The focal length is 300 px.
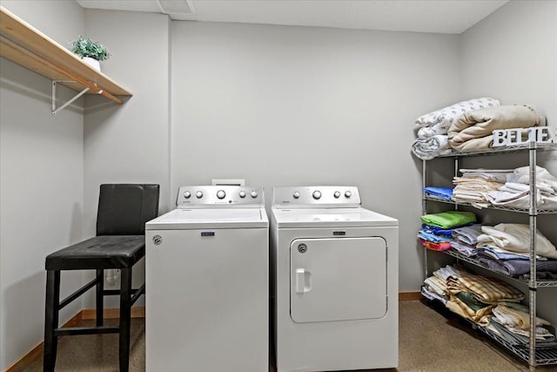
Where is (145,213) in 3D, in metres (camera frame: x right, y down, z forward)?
(-0.93, 0.19, 2.11)

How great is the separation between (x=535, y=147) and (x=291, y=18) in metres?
1.92

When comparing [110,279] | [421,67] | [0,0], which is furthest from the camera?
[421,67]

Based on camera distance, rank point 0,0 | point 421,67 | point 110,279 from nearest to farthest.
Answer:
point 0,0
point 110,279
point 421,67

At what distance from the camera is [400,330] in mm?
2172

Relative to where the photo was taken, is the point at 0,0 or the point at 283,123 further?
the point at 283,123

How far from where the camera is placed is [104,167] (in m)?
2.32

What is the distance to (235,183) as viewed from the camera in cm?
241

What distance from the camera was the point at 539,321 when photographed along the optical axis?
6.14 feet

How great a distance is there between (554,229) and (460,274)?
0.66m

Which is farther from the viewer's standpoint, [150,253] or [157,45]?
[157,45]

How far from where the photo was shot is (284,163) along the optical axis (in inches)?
101

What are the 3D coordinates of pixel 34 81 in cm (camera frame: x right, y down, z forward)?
(-145, -62, 178)

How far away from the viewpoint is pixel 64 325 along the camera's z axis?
6.94 ft

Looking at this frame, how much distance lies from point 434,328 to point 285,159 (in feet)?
5.58

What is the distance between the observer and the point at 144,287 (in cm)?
208

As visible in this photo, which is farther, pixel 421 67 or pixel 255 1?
pixel 421 67

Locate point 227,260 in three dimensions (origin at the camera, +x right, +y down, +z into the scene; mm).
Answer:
(-276, 401, 1633)

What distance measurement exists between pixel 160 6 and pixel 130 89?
65 centimetres

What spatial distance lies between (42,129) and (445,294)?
10.00 ft

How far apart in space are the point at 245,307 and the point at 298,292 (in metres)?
0.30

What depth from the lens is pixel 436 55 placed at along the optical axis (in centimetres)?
270

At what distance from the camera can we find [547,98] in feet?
6.34
